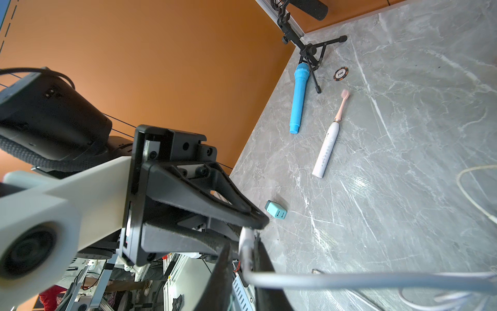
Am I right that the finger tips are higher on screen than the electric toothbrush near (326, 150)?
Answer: No
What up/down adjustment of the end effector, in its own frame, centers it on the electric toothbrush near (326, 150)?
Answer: 99 millimetres down
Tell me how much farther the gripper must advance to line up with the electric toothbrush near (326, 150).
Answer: 319 millimetres
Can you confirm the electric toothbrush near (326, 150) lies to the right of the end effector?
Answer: Yes
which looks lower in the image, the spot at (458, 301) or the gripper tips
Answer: The spot at (458, 301)
